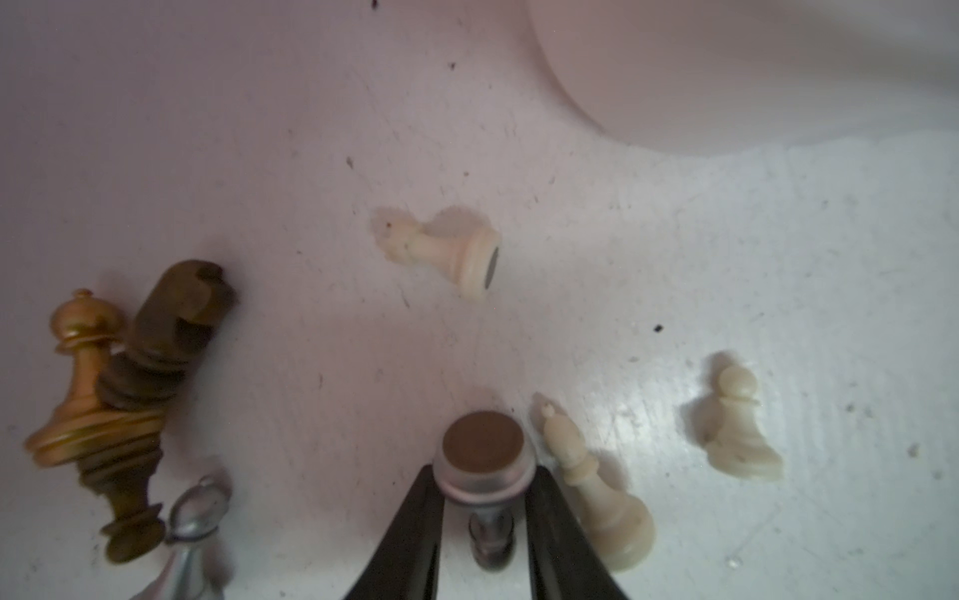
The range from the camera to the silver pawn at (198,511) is 0.095 metres.
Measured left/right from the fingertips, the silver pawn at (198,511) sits 0.081 metres left.
